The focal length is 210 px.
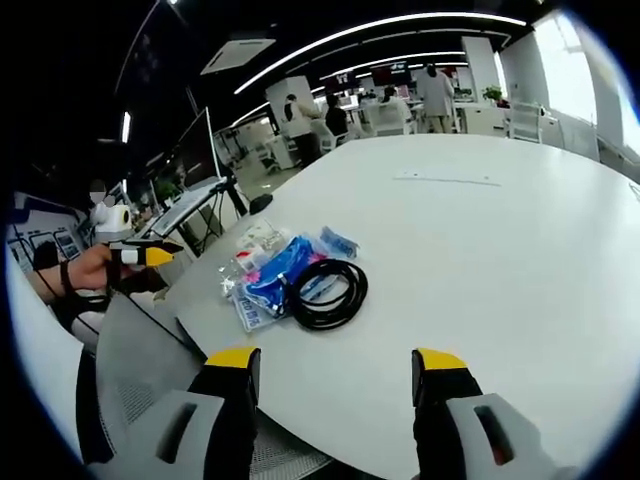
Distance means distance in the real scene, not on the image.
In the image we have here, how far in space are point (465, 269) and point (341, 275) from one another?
181 mm

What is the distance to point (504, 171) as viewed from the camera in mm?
410

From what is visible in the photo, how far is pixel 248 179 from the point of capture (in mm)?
4313

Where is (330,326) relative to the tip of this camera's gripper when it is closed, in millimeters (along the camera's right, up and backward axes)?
(-12, -37, -118)

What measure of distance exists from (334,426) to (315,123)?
316.5cm

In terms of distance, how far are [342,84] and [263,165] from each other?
8.192ft

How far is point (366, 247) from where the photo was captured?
0.350 meters

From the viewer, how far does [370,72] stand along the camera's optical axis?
7.947ft

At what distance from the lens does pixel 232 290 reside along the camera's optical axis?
33.0 centimetres

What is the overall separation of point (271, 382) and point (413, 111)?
335.6cm

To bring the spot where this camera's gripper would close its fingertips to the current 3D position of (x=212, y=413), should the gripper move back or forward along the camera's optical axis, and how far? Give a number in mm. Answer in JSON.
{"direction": "back", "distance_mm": 81}

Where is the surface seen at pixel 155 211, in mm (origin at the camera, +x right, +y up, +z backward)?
(-1202, 267, -1057)

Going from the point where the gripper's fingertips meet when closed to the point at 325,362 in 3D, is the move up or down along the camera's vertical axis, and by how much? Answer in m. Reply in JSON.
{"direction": "down", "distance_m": 0.072}

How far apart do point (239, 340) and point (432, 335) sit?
26.1cm

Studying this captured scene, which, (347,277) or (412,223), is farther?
(412,223)

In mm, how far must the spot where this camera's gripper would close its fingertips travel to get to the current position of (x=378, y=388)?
102

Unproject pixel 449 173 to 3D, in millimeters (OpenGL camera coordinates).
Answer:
(318, 207, -476)

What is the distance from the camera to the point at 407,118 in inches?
86.81

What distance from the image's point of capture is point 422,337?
0.202 metres

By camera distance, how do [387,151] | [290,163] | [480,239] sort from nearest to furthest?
[480,239], [387,151], [290,163]

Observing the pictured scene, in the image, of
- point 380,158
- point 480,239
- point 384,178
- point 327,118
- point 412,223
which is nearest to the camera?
point 480,239

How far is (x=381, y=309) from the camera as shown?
250 millimetres

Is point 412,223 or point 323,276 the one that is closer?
point 323,276

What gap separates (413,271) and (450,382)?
22.4 centimetres

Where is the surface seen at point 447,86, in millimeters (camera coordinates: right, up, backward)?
(1425, 2010, -1695)

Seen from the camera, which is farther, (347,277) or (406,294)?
(347,277)

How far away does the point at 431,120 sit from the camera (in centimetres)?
219.4
